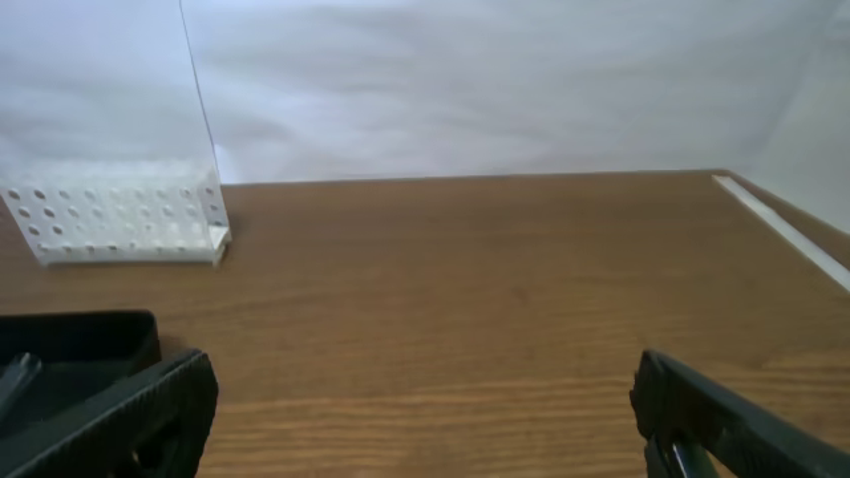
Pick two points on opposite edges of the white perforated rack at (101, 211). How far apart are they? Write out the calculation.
Actual size: about 10.0 cm
Edges: (114, 162), (114, 260)
Size in pixels = 260 - 162 = 98 px
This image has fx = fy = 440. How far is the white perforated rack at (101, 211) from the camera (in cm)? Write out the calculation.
Depth = focal length * actual size / size in pixels = 440 * 10.0 / 98 = 44.9 cm
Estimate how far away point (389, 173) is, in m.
0.626
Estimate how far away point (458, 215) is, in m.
0.542
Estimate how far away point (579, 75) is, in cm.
57.9
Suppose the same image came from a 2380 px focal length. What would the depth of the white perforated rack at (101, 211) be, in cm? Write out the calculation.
Depth = focal length * actual size / size in pixels = 2380 * 10.0 / 98 = 242.9 cm
